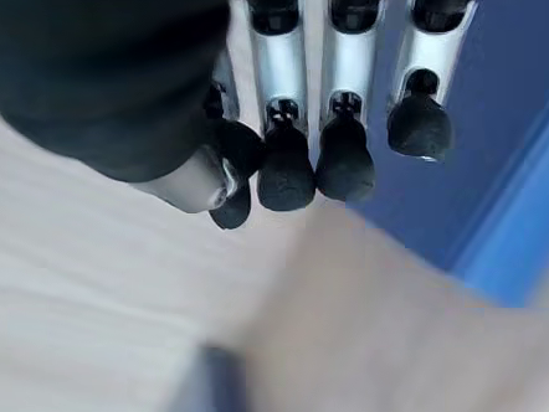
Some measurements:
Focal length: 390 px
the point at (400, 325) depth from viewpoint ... 0.281 m
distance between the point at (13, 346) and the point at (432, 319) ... 0.336 m
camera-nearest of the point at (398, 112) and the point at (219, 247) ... The point at (398, 112)
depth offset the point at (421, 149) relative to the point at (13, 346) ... -0.224 m
